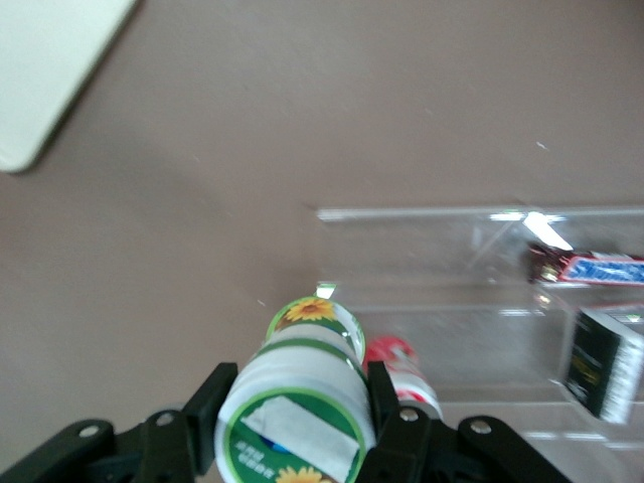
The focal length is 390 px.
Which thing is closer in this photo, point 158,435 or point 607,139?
point 158,435

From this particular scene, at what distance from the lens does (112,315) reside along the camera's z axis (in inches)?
17.89

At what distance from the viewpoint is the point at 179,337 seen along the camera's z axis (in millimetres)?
456

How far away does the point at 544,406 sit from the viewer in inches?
17.79

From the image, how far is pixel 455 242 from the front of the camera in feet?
1.388

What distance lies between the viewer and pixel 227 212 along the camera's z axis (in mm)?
427

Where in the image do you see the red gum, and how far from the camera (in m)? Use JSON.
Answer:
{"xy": [399, 365], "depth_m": 0.302}

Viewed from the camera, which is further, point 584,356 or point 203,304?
point 203,304

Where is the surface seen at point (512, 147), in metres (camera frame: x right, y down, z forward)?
(0.195, -0.099, 0.404)

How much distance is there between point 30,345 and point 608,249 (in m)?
0.678

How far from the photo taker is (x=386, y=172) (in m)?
0.413

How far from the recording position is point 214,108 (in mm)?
407

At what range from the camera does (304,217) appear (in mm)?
425

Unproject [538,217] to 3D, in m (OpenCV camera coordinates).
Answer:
(0.229, -0.026, 0.416)

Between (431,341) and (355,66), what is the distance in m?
0.311

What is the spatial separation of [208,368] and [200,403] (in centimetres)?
37.7

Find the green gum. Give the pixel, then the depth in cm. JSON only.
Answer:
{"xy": [298, 401], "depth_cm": 12.1}

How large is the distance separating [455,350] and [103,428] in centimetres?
40.8

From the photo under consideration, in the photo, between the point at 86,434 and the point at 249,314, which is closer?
the point at 86,434
